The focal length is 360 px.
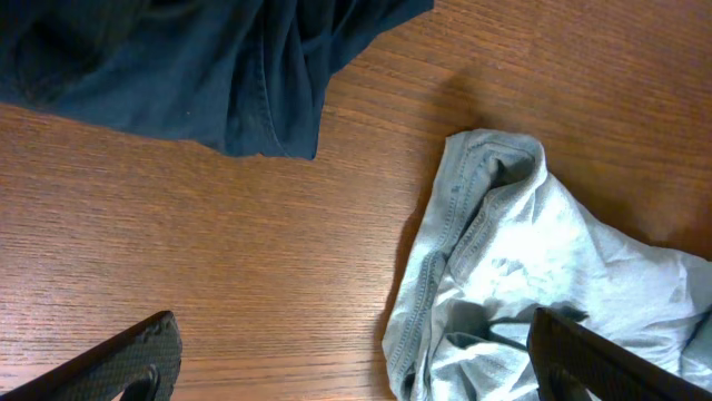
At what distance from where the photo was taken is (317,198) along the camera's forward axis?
0.606 ft

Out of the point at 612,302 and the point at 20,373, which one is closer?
the point at 20,373

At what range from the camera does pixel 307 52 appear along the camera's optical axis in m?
0.132

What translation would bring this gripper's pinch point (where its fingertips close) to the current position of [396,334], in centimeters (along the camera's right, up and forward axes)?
(2.5, -4.8, 12.7)

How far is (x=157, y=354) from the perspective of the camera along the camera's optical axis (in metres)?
0.085

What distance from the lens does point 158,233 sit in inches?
6.72

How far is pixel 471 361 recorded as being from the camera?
0.205 m

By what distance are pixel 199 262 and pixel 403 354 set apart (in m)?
0.132

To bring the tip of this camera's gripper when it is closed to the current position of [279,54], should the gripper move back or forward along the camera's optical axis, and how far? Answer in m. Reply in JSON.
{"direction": "forward", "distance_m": 0.034}

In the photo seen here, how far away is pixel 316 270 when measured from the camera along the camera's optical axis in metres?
0.199

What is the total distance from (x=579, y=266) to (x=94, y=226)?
0.821 feet

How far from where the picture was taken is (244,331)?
7.93 inches

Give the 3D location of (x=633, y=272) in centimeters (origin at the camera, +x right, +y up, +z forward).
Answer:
(16.6, -4.3, 21.5)

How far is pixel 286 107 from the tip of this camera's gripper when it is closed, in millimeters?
85

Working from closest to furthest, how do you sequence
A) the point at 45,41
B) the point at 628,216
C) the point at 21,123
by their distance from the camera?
the point at 45,41
the point at 21,123
the point at 628,216

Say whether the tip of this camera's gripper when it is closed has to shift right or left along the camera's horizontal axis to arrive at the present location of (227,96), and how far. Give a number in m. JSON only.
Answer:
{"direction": "left", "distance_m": 0.045}

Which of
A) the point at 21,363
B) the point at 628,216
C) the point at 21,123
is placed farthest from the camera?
the point at 628,216

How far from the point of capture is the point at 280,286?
0.647ft

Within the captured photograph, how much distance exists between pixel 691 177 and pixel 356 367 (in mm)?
263

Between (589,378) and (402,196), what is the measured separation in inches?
5.21

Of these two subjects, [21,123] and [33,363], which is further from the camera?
[33,363]

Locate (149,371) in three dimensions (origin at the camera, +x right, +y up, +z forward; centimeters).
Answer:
(-4.8, -3.9, 8.2)

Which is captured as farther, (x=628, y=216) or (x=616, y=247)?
(x=628, y=216)

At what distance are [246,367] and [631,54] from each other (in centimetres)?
28.4

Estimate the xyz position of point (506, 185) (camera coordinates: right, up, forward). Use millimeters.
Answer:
(76, 8, 185)

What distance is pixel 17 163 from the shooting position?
14.7 cm
